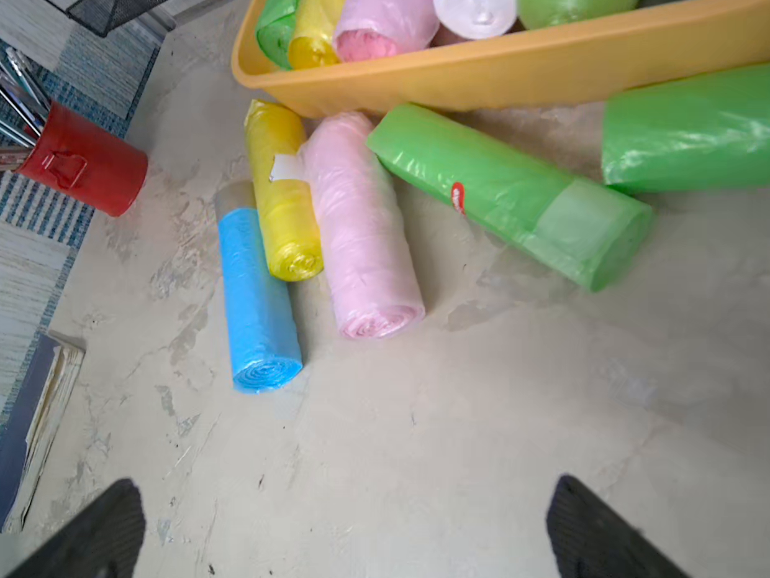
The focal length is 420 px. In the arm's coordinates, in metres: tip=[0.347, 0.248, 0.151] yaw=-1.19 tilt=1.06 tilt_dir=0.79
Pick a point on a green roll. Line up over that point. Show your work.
Green roll: at (567, 220)
Spot straight below the gripper: (510, 504)
Error right in the image ≈ 0.053 m
Error up in the image ≈ 0.104 m
Image right, in the arm's axes = (cos(yaw), sin(yaw)) = (cos(-1.19), sin(-1.19)) = (0.372, -0.928)
Image up, in the arm's axes = (-sin(yaw), cos(yaw)) = (0.928, 0.372)
Move = error right · image right + error up · image up = 0.053 · (0.372, -0.928) + 0.104 · (0.928, 0.372) = (0.116, -0.010) m
Goal = tip + move = (0.347, 0.248) + (0.116, -0.010) = (0.463, 0.238) m
Distance to move = √(0.116² + (-0.010)²) = 0.116 m
Lined up before moving (within 0.02 m)? 0.116 ≥ 0.02, so no
